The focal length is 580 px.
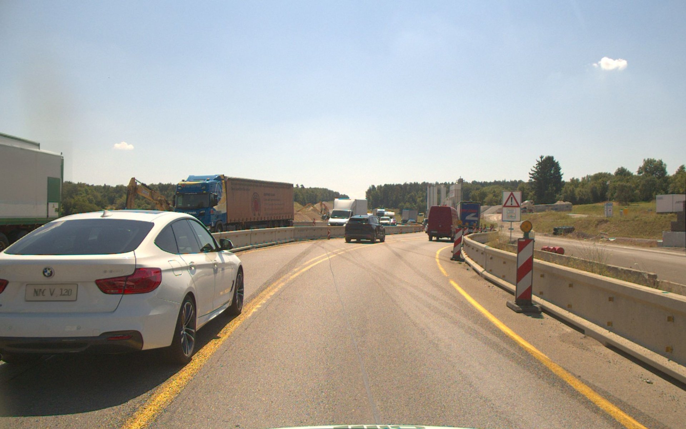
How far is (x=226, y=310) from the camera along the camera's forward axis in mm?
7689

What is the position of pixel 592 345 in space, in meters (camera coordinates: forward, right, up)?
(7.28, 3.08, -1.62)

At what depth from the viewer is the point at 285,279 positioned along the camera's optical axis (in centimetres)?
1386

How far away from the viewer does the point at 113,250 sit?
461cm

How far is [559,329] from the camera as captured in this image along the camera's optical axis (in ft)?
27.1

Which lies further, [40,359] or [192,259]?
[192,259]

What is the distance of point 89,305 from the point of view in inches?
163

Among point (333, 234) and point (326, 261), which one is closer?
point (326, 261)

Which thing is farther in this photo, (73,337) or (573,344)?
(573,344)

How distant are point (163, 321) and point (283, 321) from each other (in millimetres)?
3584

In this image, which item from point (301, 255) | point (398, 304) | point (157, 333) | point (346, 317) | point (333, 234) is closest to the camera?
point (157, 333)

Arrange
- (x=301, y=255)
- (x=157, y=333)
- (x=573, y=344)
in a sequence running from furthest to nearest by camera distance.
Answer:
(x=301, y=255) → (x=573, y=344) → (x=157, y=333)

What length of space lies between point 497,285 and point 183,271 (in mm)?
9684

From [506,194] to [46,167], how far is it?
97.5ft

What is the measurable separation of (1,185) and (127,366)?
13.4 metres

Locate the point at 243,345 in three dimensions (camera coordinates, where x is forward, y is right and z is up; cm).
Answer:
(684, -125, -152)

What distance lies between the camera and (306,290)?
12.0m

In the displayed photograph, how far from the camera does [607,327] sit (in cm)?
755

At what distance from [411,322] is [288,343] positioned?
2448 mm

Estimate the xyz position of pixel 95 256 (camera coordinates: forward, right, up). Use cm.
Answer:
(424, -186, -32)

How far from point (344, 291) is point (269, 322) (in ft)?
12.5

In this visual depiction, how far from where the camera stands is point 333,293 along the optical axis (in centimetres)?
1149

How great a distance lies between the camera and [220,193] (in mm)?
36463
